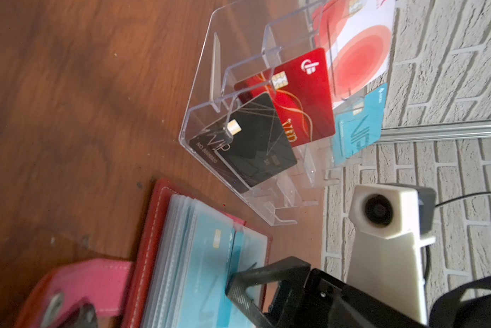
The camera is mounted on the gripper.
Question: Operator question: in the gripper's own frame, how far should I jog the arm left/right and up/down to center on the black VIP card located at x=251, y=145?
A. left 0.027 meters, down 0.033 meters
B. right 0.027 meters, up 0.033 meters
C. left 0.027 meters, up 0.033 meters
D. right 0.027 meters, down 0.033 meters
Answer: B.

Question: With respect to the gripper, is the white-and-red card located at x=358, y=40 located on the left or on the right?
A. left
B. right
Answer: B.

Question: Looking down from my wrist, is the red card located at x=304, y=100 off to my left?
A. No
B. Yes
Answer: A.

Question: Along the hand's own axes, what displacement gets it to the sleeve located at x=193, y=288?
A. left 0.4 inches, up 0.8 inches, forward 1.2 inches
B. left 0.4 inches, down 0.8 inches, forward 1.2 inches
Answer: B.

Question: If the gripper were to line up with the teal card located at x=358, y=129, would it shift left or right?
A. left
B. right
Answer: B.

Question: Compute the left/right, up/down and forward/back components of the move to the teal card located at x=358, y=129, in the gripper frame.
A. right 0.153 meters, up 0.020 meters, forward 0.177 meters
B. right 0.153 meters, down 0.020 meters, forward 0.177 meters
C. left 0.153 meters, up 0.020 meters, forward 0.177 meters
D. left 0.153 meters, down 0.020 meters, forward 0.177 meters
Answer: A.

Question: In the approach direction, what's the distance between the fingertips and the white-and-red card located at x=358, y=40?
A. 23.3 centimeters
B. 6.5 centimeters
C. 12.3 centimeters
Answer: C.

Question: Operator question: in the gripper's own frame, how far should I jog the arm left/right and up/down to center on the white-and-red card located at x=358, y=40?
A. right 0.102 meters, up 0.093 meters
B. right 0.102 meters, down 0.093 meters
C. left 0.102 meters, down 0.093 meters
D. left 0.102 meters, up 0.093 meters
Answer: A.

